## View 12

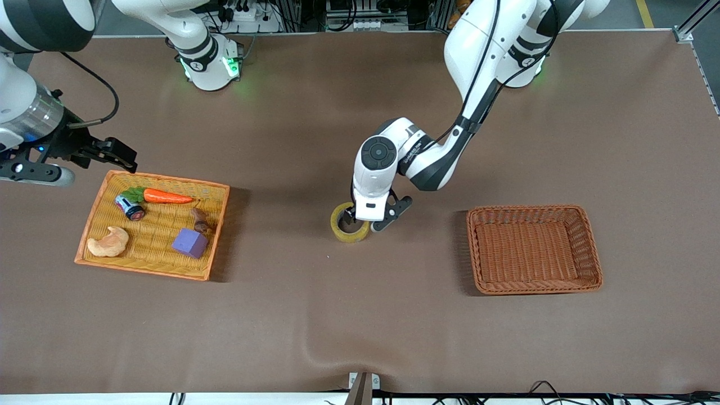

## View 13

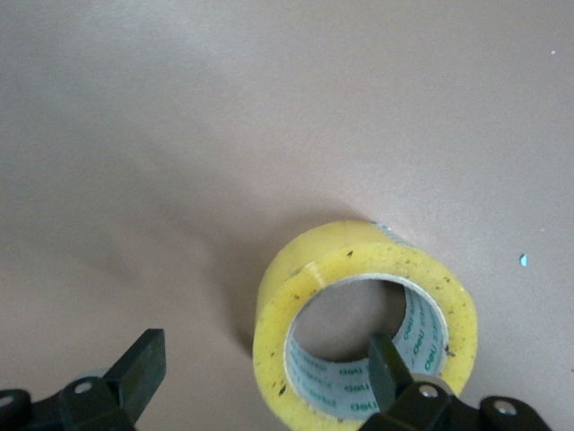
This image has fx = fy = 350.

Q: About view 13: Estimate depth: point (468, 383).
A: approx. 22.5 cm
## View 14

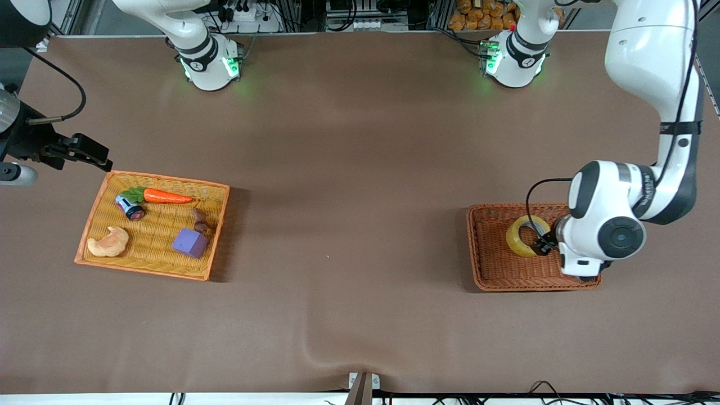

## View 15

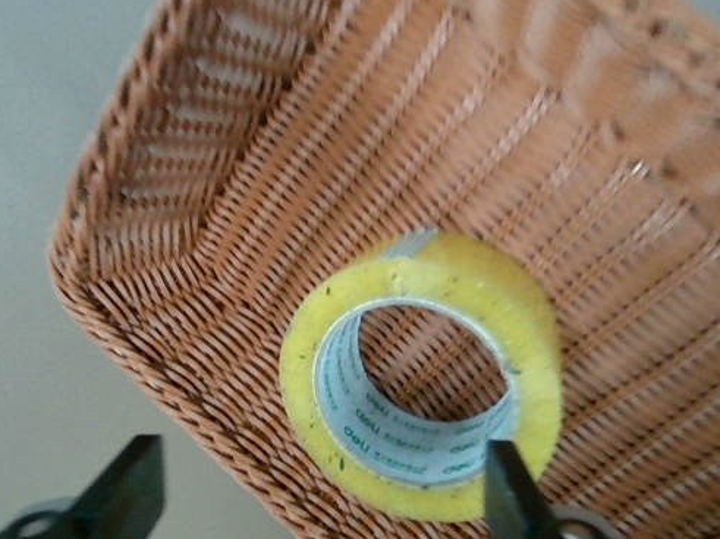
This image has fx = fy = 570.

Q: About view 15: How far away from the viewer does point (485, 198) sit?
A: approx. 24.6 cm
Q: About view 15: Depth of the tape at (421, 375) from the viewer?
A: approx. 28.1 cm
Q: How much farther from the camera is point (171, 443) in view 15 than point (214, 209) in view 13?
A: 15.9 cm
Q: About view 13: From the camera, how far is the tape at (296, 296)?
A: approx. 14.8 cm
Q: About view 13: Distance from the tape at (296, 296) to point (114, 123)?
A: approx. 13.2 cm
